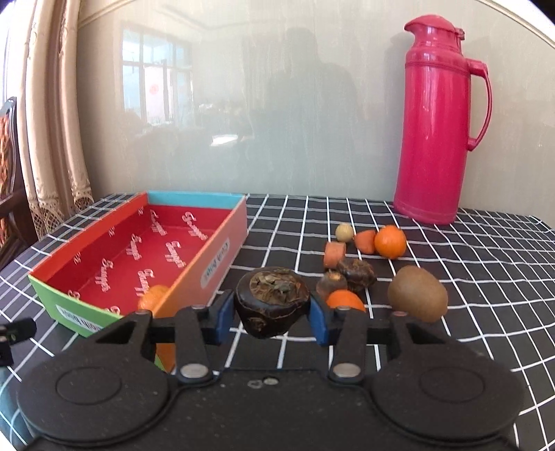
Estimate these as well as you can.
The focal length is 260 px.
Going straight to the tall pink plastic thermos flask from the dark fruit at x=272, y=298, does the wrist move toward the image's right or left side? Right.
With y pointing up, when moving the mouse from the tall pink plastic thermos flask to the dark fruit at x=272, y=298, is the vertical offset positive or negative? Negative.
In a per-half count of items, which half's total, left or right, does the tall pink plastic thermos flask not add to? Left.
In a nearest-first ordering of the dark fruit at x=272, y=298 and the kiwi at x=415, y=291 by distance from the camera, would placing the kiwi second be correct or wrong? Correct.
